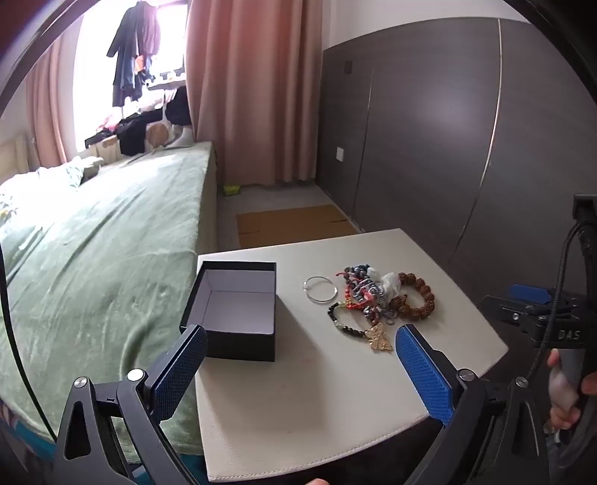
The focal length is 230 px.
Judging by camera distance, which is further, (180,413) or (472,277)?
(472,277)

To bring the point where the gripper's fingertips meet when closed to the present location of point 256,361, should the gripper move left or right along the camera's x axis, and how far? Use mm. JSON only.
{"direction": "left", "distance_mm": 51}

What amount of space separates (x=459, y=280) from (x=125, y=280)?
0.960 m

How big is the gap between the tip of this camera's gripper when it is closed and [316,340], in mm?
165

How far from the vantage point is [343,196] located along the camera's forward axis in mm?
1461

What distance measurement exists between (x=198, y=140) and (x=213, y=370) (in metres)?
1.614

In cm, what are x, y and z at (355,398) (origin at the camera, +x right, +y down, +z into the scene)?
(6.1, 15.4, 21.5)

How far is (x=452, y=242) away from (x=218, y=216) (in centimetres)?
130.6

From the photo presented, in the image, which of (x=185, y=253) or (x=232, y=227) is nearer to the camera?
(x=185, y=253)

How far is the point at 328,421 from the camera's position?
195 mm

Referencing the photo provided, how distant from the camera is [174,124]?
49.21 inches

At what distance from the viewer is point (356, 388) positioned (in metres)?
0.226

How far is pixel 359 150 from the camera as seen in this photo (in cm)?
117.3

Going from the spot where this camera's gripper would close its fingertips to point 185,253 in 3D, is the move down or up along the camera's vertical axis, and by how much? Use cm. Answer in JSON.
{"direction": "up", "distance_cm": 4.6}

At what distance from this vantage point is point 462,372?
60mm

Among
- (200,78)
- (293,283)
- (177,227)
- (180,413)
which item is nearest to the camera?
(180,413)

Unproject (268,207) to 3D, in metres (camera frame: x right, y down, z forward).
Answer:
(-0.214, -0.345, 1.509)

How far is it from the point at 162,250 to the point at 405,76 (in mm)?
1094

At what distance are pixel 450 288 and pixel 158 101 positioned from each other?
223.6 centimetres

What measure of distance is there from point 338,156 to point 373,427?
1.500 metres

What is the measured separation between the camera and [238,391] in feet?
0.709

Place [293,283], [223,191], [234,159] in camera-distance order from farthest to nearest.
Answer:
1. [223,191]
2. [234,159]
3. [293,283]

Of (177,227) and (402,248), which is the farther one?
(177,227)

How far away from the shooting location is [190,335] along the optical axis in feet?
0.289

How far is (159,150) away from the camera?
1237mm

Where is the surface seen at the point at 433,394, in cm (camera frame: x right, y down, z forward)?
(4.9, 5.0, 6.3)

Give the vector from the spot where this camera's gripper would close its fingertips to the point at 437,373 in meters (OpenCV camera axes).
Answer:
(0.049, 0.006, -0.067)
